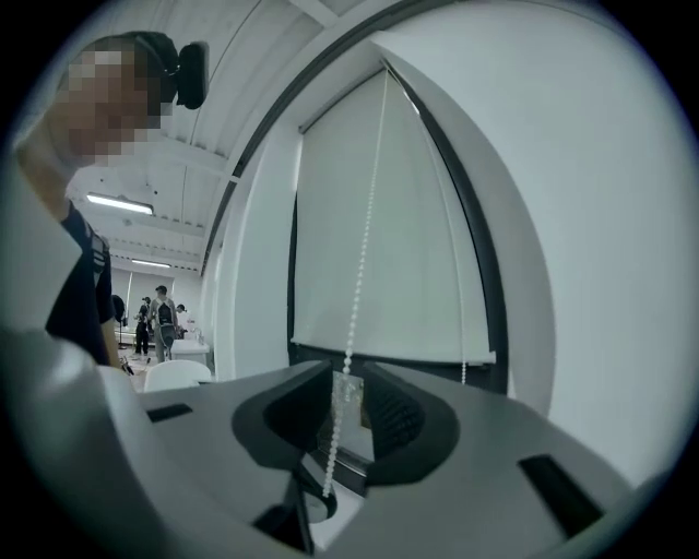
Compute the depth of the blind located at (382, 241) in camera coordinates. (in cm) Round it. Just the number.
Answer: 47
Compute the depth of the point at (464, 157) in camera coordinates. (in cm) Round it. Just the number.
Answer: 30
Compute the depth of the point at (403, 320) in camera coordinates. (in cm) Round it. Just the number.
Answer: 40
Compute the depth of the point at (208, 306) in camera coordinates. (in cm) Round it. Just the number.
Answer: 231
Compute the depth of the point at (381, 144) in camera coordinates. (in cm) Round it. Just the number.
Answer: 51
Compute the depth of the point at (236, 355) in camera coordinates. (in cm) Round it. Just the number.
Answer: 54
